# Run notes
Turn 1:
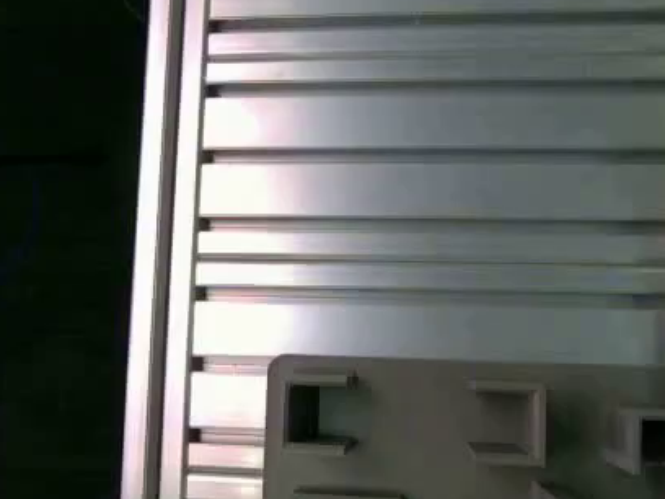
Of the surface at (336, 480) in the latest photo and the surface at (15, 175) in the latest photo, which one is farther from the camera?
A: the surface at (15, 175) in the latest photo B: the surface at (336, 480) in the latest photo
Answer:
A
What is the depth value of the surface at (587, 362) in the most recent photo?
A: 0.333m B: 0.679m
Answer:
A
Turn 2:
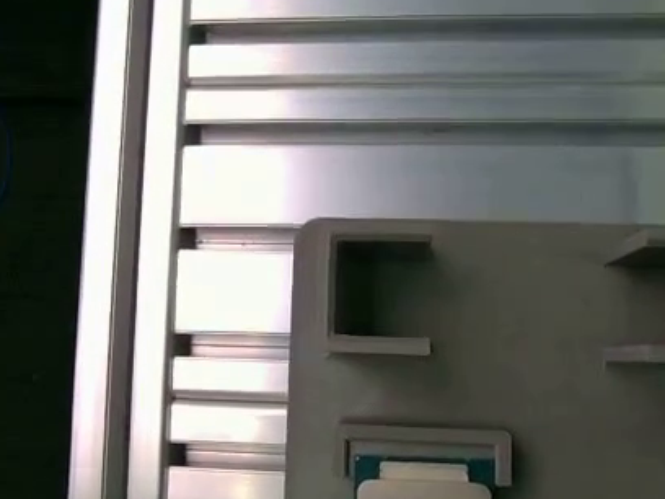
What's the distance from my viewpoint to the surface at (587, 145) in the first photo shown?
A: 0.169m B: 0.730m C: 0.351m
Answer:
C
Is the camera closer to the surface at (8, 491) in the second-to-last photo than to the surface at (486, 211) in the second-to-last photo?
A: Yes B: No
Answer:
B
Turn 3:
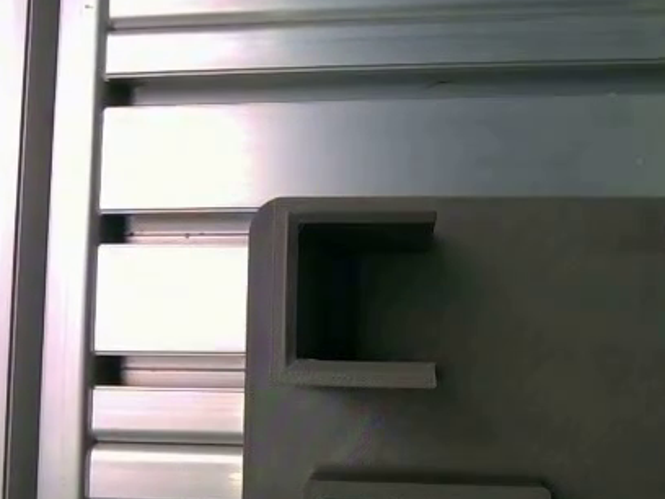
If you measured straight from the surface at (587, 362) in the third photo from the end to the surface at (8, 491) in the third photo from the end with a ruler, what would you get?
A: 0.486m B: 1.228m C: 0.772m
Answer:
B
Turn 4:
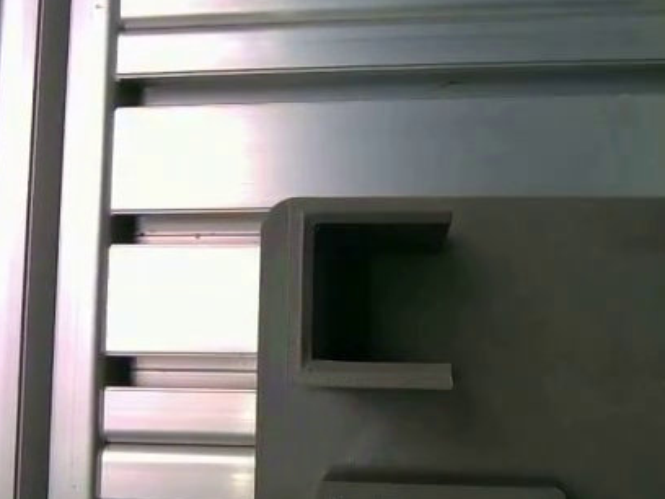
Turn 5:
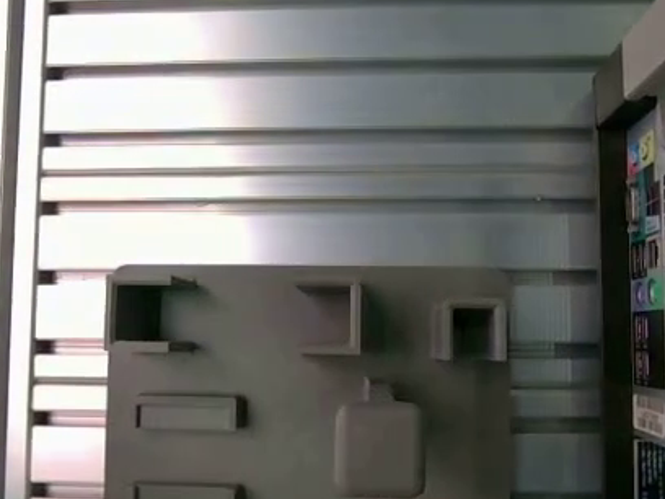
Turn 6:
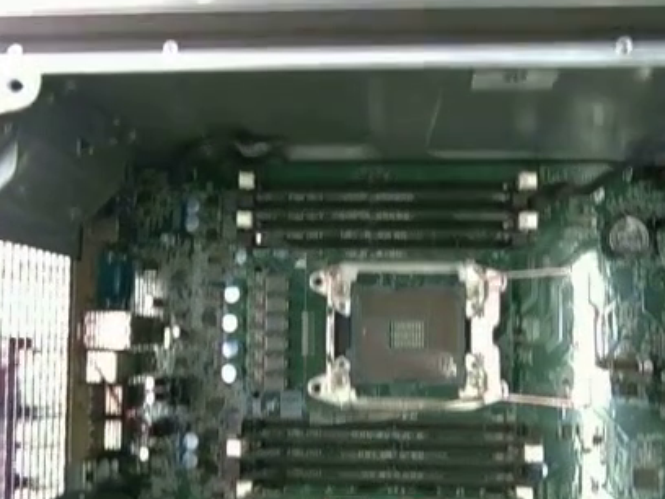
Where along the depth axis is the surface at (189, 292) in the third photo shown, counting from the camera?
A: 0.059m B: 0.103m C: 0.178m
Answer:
C
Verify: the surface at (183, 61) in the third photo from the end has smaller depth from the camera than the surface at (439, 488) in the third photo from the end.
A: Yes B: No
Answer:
B
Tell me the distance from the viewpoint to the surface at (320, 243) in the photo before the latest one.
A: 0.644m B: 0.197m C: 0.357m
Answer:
C
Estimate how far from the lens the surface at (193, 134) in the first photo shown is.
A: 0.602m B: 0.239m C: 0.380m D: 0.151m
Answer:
C
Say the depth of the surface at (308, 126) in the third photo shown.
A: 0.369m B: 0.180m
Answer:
B
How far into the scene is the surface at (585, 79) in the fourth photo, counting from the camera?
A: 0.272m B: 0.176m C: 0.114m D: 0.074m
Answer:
B
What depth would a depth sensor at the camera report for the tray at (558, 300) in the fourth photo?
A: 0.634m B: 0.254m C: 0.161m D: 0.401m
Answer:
C
